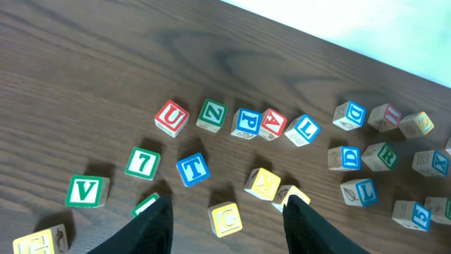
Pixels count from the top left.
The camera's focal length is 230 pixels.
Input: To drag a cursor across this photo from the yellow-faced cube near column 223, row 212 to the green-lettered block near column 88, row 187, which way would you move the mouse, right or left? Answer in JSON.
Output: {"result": "left"}
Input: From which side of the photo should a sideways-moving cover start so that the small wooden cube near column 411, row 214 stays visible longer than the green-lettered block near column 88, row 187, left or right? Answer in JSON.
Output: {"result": "left"}
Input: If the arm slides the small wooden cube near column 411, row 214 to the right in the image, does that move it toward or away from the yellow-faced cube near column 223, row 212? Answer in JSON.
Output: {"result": "away from"}
